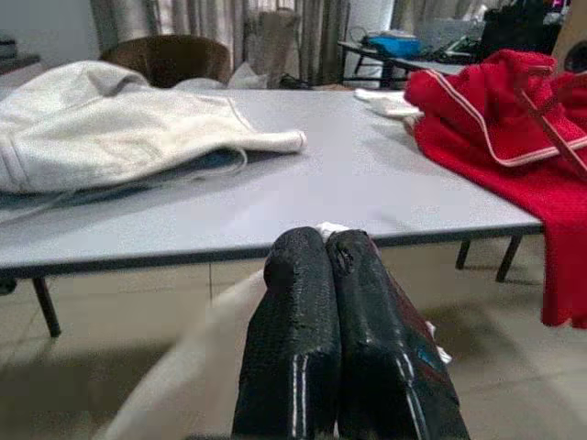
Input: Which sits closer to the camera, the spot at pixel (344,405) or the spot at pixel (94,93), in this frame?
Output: spot at pixel (344,405)
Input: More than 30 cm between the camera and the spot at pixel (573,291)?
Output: Yes.
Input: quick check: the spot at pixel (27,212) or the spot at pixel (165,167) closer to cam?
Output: spot at pixel (27,212)
